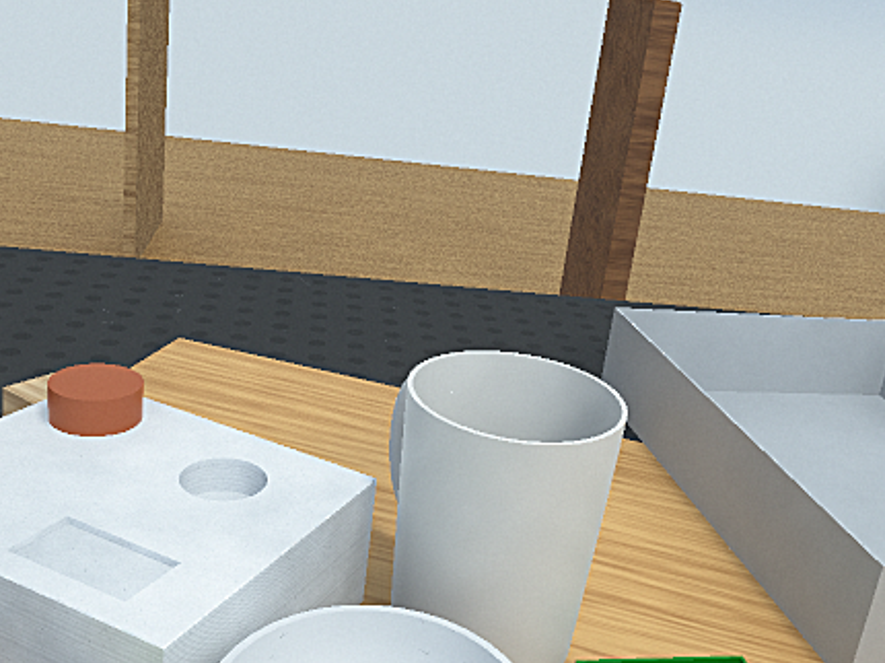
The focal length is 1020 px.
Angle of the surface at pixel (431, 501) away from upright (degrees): 2
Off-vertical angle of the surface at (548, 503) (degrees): 2
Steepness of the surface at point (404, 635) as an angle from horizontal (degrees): 78
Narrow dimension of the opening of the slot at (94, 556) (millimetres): 26
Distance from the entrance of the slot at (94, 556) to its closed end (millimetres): 3
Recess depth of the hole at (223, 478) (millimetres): 15
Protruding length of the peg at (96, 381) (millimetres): 16
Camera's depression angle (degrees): 20
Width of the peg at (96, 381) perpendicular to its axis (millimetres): 36
